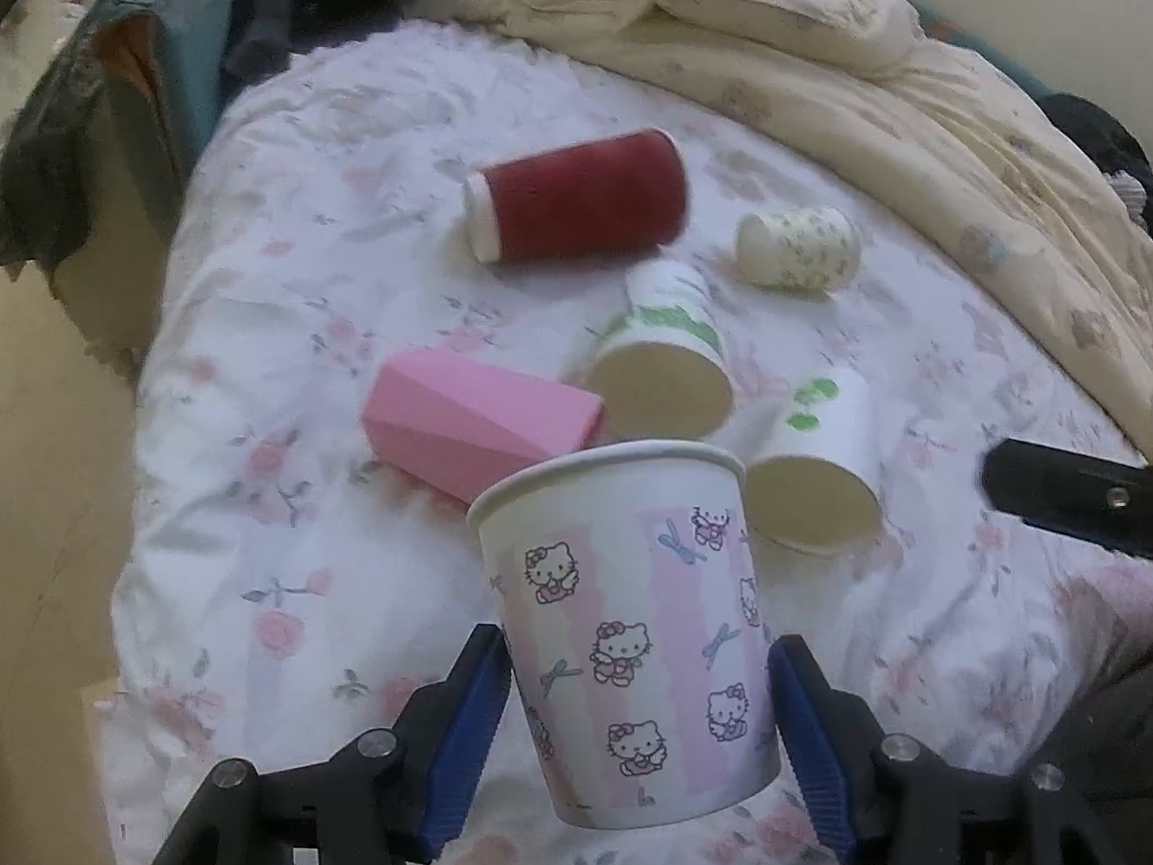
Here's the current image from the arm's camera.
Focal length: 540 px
Of the floral sheet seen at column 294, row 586 and the white cup seen at column 617, row 554, which is a longer way from the camera?
1: the floral sheet 2: the white cup
1
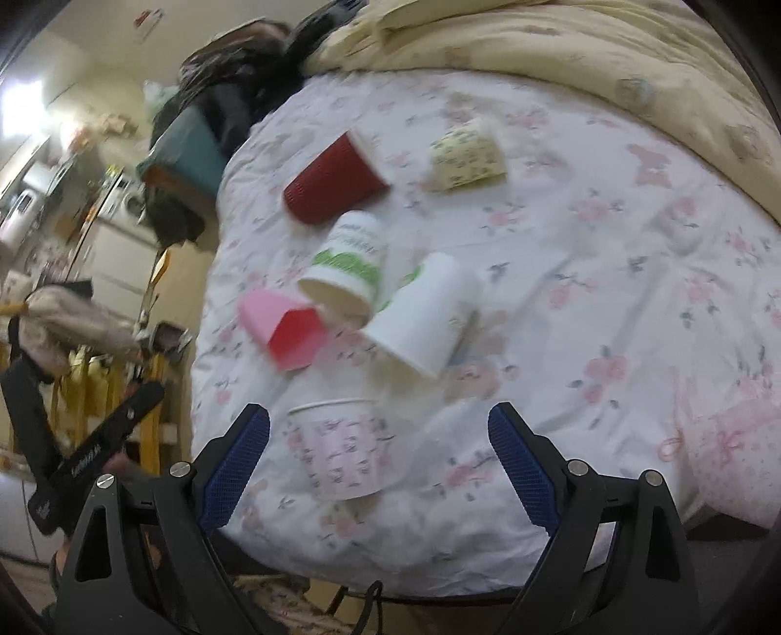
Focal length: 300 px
Of the washing machine and the white cup seen at column 419, row 327, which is a longer way from the camera?
1: the washing machine 2: the white cup
1
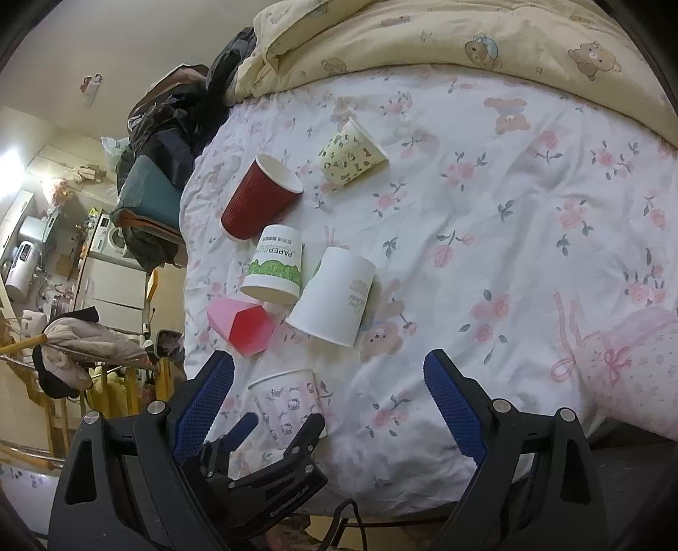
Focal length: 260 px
Of the white cup seen at column 330, row 307 and the green-print cup seen at column 351, row 151, which is a longer way from the camera?
1: the white cup 2: the green-print cup
2
